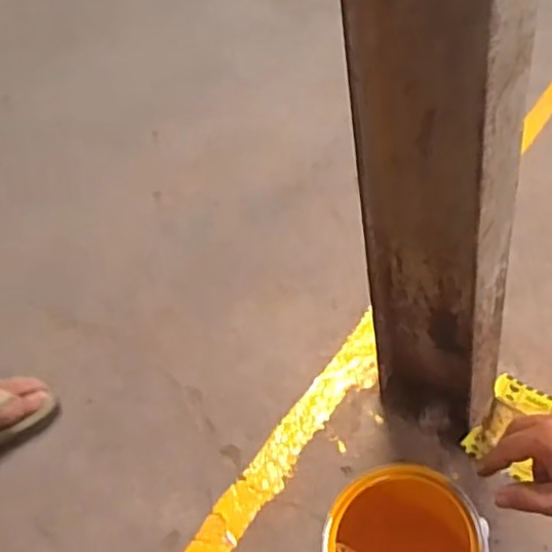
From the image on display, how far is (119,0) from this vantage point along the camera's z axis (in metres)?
2.231

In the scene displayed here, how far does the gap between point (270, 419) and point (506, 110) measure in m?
0.629

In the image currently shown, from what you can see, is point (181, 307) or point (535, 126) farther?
point (535, 126)

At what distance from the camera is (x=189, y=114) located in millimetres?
1683

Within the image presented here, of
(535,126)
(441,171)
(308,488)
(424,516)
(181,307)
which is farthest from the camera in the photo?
(535,126)

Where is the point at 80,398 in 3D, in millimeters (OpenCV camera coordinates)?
(-300, 187, 1092)

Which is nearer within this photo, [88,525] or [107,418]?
[88,525]

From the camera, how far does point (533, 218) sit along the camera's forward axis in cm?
118.8

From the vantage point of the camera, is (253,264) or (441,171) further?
(253,264)

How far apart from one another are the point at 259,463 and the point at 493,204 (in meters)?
0.534

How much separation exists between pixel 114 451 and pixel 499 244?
2.136 ft

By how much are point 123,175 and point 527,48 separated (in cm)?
114.9

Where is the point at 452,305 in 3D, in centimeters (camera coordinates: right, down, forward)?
(21.7, 3.6, 78.4)

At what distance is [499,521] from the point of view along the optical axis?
32.16 inches

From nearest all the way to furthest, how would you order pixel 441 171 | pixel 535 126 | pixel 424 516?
pixel 441 171 → pixel 424 516 → pixel 535 126

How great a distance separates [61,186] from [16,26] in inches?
29.54

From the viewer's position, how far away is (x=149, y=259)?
1.275m

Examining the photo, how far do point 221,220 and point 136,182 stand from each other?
0.267m

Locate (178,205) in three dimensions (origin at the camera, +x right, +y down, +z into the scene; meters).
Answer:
(-0.200, -0.149, 1.380)

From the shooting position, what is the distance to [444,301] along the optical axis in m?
0.789

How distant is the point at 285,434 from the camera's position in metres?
0.978

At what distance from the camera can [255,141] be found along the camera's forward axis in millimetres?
1527

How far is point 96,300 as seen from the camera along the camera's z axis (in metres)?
1.238
